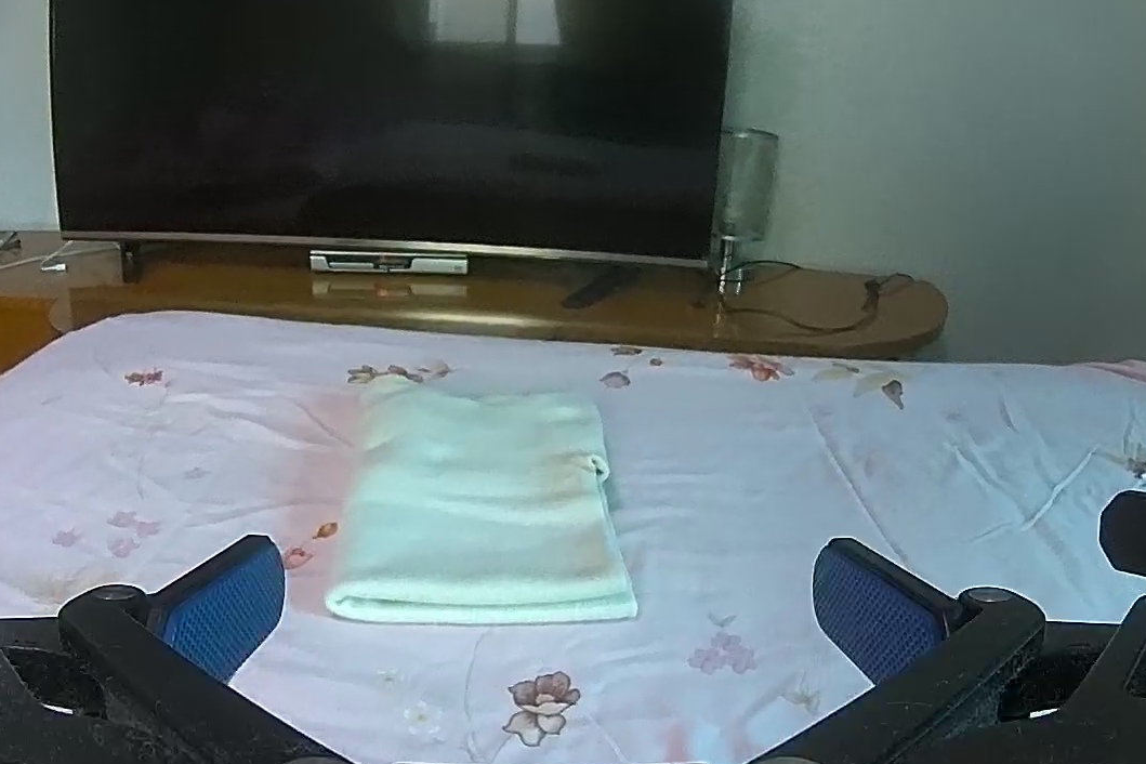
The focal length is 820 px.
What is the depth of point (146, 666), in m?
0.077
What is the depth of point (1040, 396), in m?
0.811
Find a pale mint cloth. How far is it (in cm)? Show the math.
Pixel: (483, 506)
Edge pixels: (344, 504), (609, 504)
Size in pixels = 609 − 344 = 265 px
True size ≈ 18.4 cm
Depth = focal length × true size / size in pixels = 820 × 18.4 / 265 = 56.9 cm
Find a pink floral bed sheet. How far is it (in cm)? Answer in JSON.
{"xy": [769, 469], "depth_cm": 63.4}
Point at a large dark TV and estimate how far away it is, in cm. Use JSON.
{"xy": [396, 47], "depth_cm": 118.8}
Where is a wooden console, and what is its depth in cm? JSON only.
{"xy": [445, 301], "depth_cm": 125.7}
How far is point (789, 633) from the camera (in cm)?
44.1
